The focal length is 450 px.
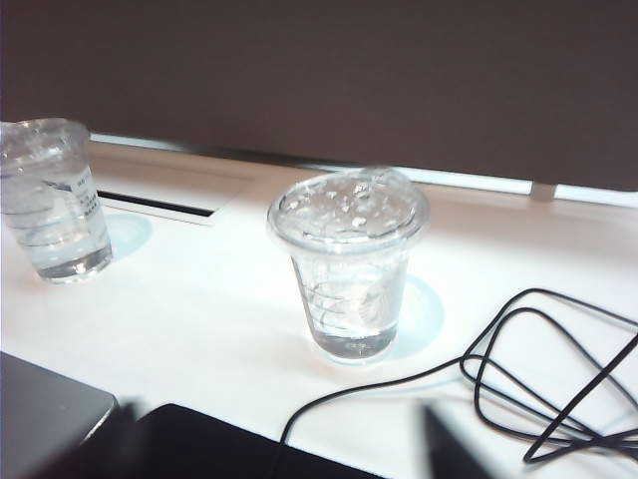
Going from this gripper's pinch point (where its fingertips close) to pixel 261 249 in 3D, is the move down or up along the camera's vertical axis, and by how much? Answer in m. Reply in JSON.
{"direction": "up", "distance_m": 0.026}

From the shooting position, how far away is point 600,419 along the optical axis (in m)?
0.26

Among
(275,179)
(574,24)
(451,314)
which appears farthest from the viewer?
(275,179)

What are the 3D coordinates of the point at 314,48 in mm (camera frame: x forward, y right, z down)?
(462, -10, -193)

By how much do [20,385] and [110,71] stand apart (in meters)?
0.45

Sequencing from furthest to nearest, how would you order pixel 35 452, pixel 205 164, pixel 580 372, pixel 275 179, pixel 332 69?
pixel 205 164 > pixel 275 179 > pixel 332 69 > pixel 580 372 > pixel 35 452

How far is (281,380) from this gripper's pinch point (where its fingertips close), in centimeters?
20.7

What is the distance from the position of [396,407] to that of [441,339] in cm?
6.6

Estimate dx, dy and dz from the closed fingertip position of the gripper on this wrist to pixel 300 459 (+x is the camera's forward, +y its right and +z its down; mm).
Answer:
(148, -4, 81)

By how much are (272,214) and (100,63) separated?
0.47m

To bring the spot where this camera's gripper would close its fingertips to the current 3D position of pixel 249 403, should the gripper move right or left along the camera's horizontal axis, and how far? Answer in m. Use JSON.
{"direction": "left", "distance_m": 0.037}

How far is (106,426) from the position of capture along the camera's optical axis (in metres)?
0.26

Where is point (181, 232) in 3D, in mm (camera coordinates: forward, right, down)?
(464, -146, -6)

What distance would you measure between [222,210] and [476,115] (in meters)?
0.28

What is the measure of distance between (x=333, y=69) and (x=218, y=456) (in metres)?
0.37

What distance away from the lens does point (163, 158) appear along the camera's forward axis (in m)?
0.64

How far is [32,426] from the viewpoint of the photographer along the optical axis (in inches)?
10.02

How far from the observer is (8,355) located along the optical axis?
0.30 m

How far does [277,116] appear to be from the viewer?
20.86 inches

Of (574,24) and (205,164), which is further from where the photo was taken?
(205,164)

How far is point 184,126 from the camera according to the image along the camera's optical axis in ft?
1.97

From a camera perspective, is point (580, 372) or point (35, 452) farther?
point (580, 372)

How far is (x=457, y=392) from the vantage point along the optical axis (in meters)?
0.28

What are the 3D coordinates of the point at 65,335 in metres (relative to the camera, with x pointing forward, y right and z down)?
(0.345, -0.196, 0.074)

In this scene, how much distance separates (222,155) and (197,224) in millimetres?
185

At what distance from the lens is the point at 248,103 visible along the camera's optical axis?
21.08 inches

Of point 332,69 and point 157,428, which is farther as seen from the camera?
point 332,69
